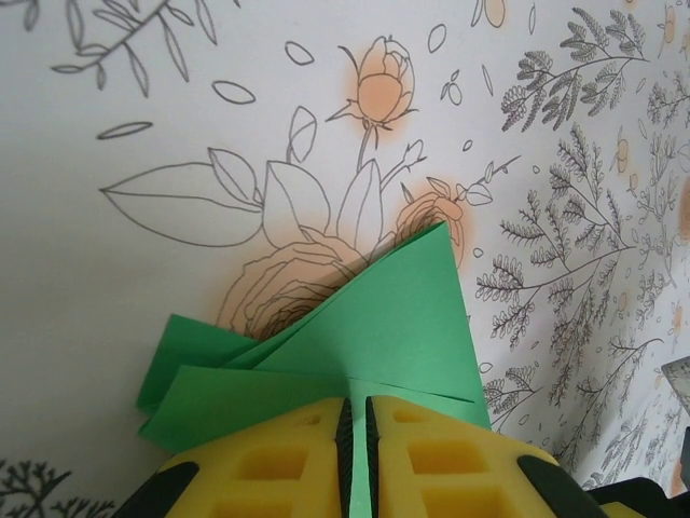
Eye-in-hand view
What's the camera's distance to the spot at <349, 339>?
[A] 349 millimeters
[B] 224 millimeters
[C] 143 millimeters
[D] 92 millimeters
D
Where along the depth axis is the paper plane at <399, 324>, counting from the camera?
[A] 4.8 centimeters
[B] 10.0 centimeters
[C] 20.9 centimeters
B
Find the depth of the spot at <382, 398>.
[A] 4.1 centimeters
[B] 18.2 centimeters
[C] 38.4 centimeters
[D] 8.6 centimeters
D
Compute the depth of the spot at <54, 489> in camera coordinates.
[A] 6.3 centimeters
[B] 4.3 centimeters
A
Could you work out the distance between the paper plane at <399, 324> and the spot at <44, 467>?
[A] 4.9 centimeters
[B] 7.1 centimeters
B
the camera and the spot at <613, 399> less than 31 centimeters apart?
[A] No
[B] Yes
B
